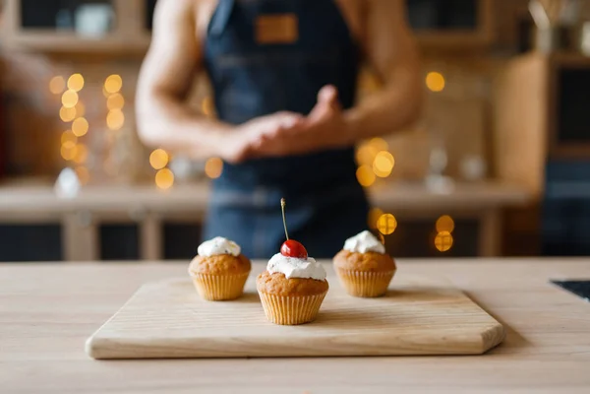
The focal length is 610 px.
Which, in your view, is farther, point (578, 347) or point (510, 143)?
point (510, 143)

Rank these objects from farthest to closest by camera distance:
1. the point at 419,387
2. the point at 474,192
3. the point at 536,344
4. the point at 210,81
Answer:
the point at 474,192
the point at 210,81
the point at 536,344
the point at 419,387

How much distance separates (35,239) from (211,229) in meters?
1.21

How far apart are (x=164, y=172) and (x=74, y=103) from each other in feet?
1.79

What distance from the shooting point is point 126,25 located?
2570 millimetres

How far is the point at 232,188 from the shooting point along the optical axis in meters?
1.44

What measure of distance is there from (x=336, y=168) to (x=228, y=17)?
414mm

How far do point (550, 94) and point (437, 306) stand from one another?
1.88 m

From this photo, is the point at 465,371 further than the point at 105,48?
No

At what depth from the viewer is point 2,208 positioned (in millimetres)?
2361

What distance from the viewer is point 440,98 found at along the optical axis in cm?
291

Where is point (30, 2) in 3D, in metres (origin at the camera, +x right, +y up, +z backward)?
(-1.11, 0.82, -2.59)

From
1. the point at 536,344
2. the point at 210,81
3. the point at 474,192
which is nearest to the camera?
the point at 536,344

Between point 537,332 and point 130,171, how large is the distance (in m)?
2.30

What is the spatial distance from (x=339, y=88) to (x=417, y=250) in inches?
48.0

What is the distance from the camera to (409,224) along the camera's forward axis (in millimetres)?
2438

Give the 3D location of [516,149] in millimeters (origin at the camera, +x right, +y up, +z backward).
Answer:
(970, 209, -2686)

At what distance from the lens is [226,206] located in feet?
4.75

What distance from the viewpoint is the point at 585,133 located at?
99.3 inches

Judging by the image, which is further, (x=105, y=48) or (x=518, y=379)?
(x=105, y=48)

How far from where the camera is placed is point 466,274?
1.13 m

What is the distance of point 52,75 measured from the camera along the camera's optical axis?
2.91 meters

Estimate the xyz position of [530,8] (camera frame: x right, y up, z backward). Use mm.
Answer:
(1090, 872, -2842)
